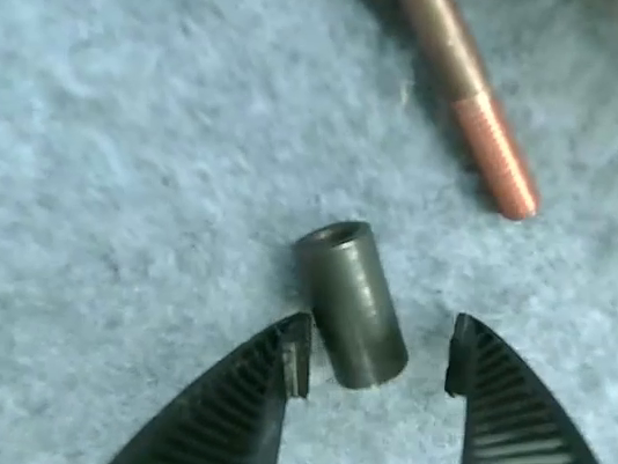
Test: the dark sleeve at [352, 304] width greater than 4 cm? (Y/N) N
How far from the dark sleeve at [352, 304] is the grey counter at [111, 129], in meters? 0.064 m
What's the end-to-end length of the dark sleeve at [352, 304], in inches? 1.4 in
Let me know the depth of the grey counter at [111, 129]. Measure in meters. 0.114 m
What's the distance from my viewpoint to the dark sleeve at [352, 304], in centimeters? 10.8 cm
